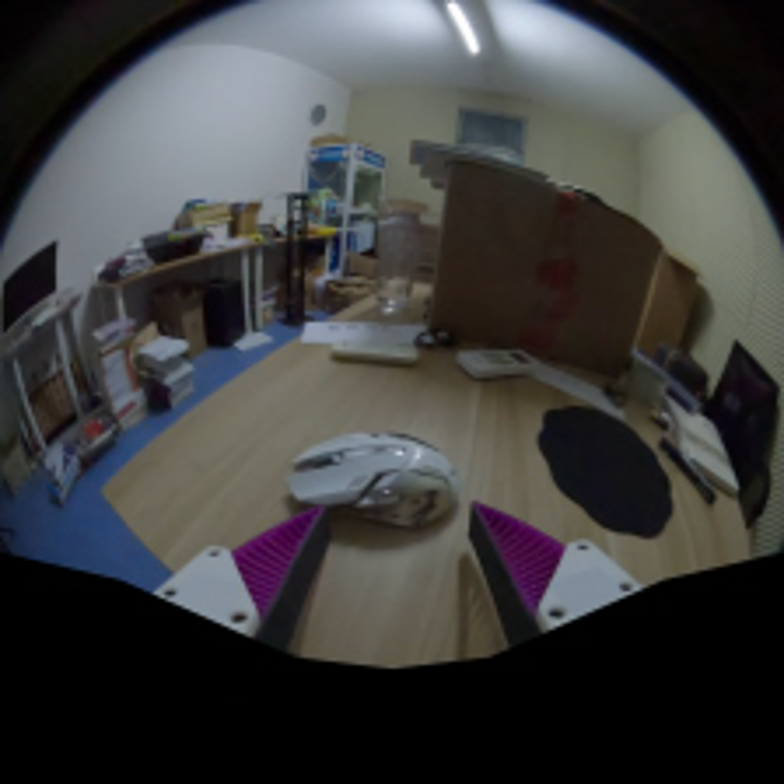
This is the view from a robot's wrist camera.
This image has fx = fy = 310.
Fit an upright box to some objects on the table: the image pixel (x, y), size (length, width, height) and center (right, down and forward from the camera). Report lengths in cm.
white computer mouse: [404, 481]; [12.1, 5.4, 4.0]; [-1.4, 6.4, 21.3] cm

